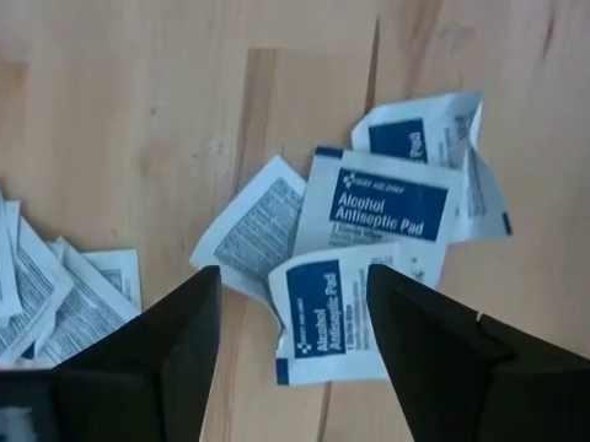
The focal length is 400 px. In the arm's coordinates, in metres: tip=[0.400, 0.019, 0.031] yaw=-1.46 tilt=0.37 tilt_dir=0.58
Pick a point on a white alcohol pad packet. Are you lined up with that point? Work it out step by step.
White alcohol pad packet: pixel (247, 241)
Spot straight below the gripper: (310, 272)
Offset right in the picture ≈ -0.022 m
Offset up in the picture ≈ 0.010 m
Picture right, in the arm's axes = (cos(yaw), sin(yaw)) = (cos(-1.46), sin(-1.46)) = (0.111, -0.994)
Picture up, in the arm's axes = (-sin(yaw), cos(yaw)) = (0.994, 0.111)
Move = offset right * picture right + offset up * picture up = -0.022 * (0.111, -0.994) + 0.010 * (0.994, 0.111) = (0.007, 0.023) m
Goal = tip + move = (0.400, 0.019) + (0.007, 0.023) = (0.407, 0.042) m
Length of the move = sqrt(0.007^2 + 0.023^2) = 0.024 m
Lined up (within 0.02 m)? 0.024 >= 0.02, so no
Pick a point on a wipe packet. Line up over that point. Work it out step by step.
Wipe packet: pixel (381, 198)
Spot straight below the gripper: (310, 272)
Offset right in the picture ≈ 0.024 m
Offset up in the picture ≈ 0.026 m
Picture right, in the arm's axes = (cos(yaw), sin(yaw)) = (cos(-1.46), sin(-1.46)) = (0.111, -0.994)
Picture up, in the arm's axes = (-sin(yaw), cos(yaw)) = (0.994, 0.111)
Move = offset right * picture right + offset up * picture up = 0.024 * (0.111, -0.994) + 0.026 * (0.994, 0.111) = (0.029, -0.021) m
Goal = tip + move = (0.400, 0.019) + (0.029, -0.021) = (0.429, -0.002) m
Length of the move = sqrt(0.029^2 + (-0.021)^2) = 0.036 m
Lined up before moving (within 0.02 m)? 0.036 >= 0.02, so no
